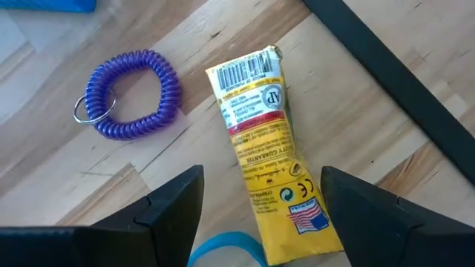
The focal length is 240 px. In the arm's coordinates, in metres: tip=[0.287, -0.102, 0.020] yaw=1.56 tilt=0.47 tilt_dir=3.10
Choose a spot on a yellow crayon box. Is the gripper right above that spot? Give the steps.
Yellow crayon box: pixel (265, 151)
Where the gripper would land: (261, 177)
Gap right in the image: about 0.002 m
Gap up in the image: about 0.011 m
Image right, in the arm's axes = (cos(yaw), sin(yaw)) = (cos(1.56), sin(1.56)) = (0.011, 1.000)
Image up, in the arm's axes = (-sin(yaw), cos(yaw)) = (-1.000, 0.011)
Move = gap right * image right + gap up * image up = 0.002 * (0.011, 1.000) + 0.011 * (-1.000, 0.011) = (-0.011, 0.002) m
New position = tip + move = (0.287, -0.102) + (-0.011, 0.002) = (0.276, -0.100) m
Distance to move = sqrt((-0.011)^2 + 0.002^2) = 0.011 m
Lined up (within 0.02 m)? 0.011 < 0.02, so yes
